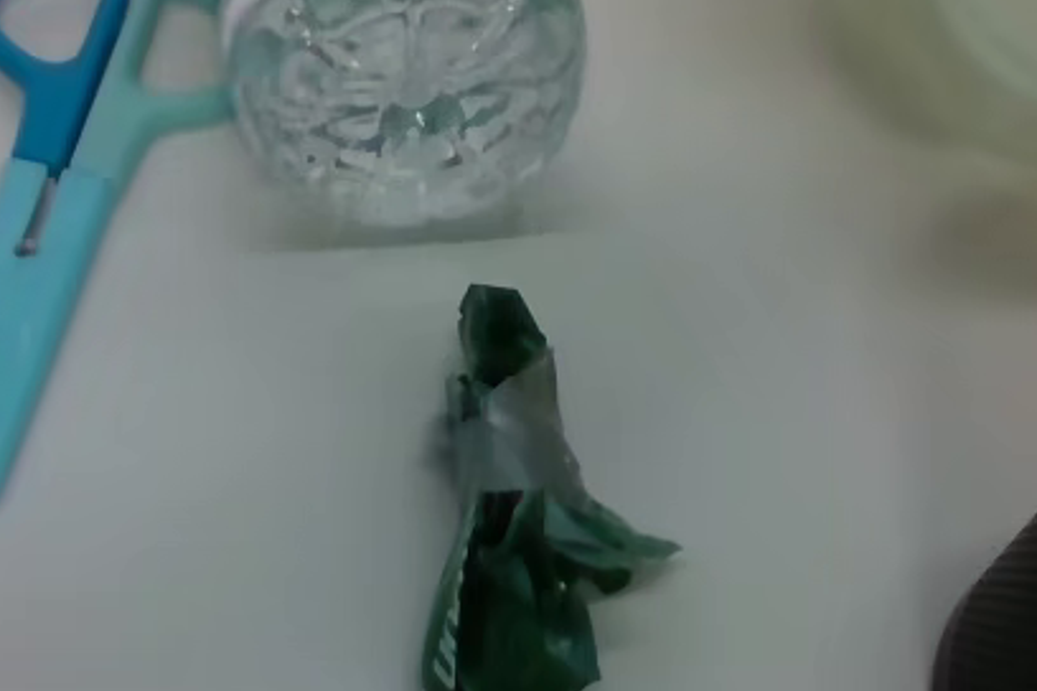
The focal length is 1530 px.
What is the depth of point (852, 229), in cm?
29.4
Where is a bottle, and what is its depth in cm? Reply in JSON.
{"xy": [407, 67], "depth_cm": 24.1}
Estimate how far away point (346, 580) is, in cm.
24.3
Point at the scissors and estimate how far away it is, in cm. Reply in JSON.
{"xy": [90, 123], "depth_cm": 27.4}
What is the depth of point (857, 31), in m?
0.319
